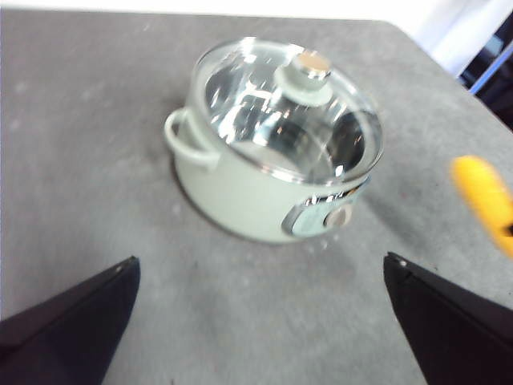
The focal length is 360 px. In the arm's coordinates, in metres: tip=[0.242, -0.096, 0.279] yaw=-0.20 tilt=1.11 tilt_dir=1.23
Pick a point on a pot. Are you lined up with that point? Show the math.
Pot: at (264, 192)
Spot straight below the gripper: below the picture
Gap right in the picture ≈ 0.045 m
Gap up in the picture ≈ 0.177 m
Picture right, in the arm's axes = (cos(yaw), sin(yaw)) = (cos(-0.20), sin(-0.20)) = (0.980, -0.199)
Picture up, in the arm's axes = (-sin(yaw), cos(yaw)) = (0.199, 0.980)
Move = gap right * picture right + gap up * picture up = 0.045 * (0.980, -0.199) + 0.177 * (0.199, 0.980) = (0.079, 0.165) m
New position = tip + move = (0.242, -0.096) + (0.079, 0.165) = (0.321, 0.069) m
Distance to move = sqrt(0.079^2 + 0.165^2) = 0.183 m
Lined up (within 0.02 m)? 0.183 >= 0.02, so no
